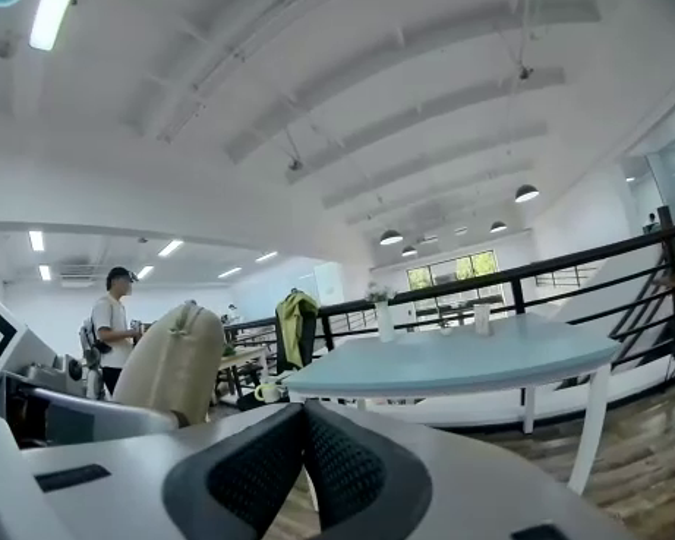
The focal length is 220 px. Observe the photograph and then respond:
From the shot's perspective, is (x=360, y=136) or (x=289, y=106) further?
(x=360, y=136)

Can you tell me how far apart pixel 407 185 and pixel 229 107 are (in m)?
4.33

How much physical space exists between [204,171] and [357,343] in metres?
3.28

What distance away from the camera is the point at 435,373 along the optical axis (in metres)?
0.65

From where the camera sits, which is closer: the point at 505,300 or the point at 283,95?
the point at 283,95

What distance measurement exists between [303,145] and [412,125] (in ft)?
6.07

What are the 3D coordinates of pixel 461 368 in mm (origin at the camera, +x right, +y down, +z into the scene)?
(411, 306, 641)

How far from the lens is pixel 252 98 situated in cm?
230.8

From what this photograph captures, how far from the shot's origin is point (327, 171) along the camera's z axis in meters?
4.52

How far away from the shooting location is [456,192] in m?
5.66

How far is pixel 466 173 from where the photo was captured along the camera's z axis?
5062 millimetres

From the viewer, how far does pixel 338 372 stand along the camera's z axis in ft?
2.80

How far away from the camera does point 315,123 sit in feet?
10.25

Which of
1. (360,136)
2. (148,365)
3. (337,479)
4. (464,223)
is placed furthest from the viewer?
(464,223)

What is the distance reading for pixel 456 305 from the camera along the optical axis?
701.4 centimetres

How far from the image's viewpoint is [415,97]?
9.810 ft

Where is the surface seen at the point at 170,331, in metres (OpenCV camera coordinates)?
(-0.105, 0.038, 0.113)

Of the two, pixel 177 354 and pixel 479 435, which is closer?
pixel 177 354

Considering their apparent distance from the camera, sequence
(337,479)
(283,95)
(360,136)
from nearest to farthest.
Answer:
(337,479), (283,95), (360,136)

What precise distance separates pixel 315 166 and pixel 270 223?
4.688 feet

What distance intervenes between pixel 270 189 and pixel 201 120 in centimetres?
190.7

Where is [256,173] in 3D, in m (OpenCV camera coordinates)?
(-1.417, -1.785, 3.726)

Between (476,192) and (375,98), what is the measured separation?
14.226 ft
